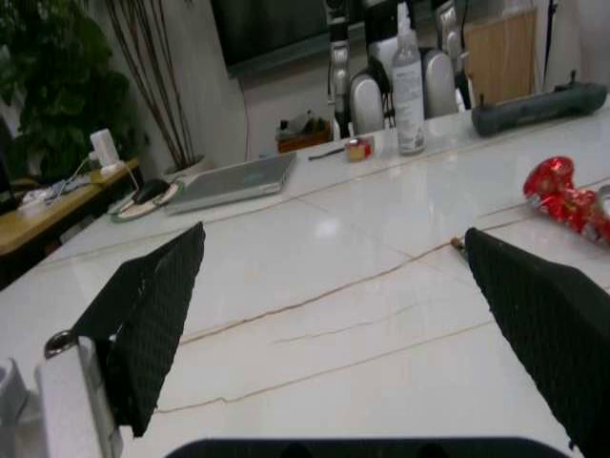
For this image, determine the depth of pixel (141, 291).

0.082m

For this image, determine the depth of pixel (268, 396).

0.302m

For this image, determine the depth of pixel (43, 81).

2.189m

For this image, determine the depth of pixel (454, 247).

0.391m

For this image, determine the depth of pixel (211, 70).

2.478m

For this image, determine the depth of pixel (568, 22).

1.537m

